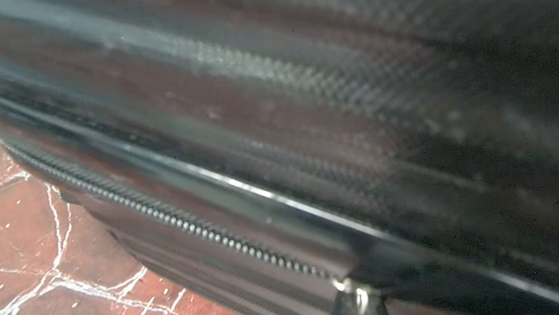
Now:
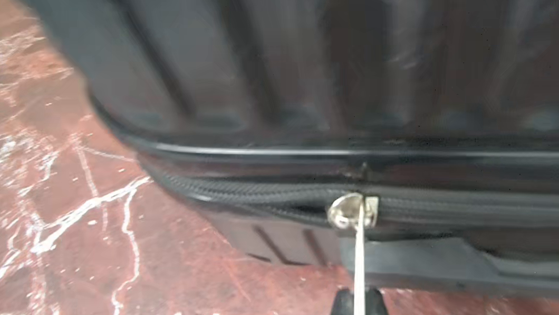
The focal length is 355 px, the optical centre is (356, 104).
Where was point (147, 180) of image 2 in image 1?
[35, 292]
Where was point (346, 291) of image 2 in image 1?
moved
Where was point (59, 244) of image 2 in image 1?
out of view
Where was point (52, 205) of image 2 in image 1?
out of view
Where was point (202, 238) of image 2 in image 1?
out of view
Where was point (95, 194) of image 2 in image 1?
out of view
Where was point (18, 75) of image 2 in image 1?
out of view
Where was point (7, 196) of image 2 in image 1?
out of view
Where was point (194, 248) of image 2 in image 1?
out of view
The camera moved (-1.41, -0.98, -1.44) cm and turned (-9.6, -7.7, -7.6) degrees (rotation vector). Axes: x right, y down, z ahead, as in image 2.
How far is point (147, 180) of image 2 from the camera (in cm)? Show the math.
In image 1: (35, 292)
Lens distortion: small, but non-square pixels can throw off triangulation
Depth by eye ≈ 25.1 cm
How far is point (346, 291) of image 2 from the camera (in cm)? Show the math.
In image 1: it moved, so can't triangulate
Depth by eye ≈ 9.0 cm
